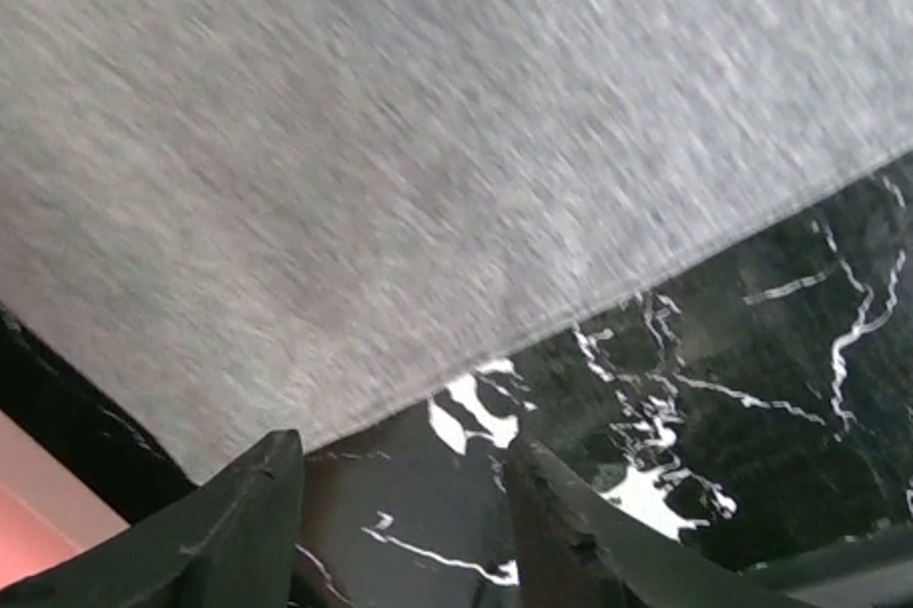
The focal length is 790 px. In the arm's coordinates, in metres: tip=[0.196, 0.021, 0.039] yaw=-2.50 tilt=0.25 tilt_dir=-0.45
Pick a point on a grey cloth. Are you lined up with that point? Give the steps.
Grey cloth: pixel (293, 137)
Going straight down, the gripper lands at: (424, 344)
Error right in the picture ≈ -0.025 m
Error up in the picture ≈ 0.048 m
Picture right, in the arm's axes = (cos(yaw), sin(yaw)) = (cos(-2.50), sin(-2.50)) = (-0.801, -0.598)
Picture up, in the arm's axes = (-sin(yaw), cos(yaw)) = (0.598, -0.801)
Move = error right × picture right + error up × picture up = -0.025 × (-0.801, -0.598) + 0.048 × (0.598, -0.801) = (0.049, -0.023) m
Target = tip + move = (0.196, 0.021) + (0.049, -0.023) = (0.245, -0.002) m
Length of the move = √(0.049² + (-0.023)²) = 0.054 m
Lined up (within 0.02 m)? 0.054 ≥ 0.02, so no
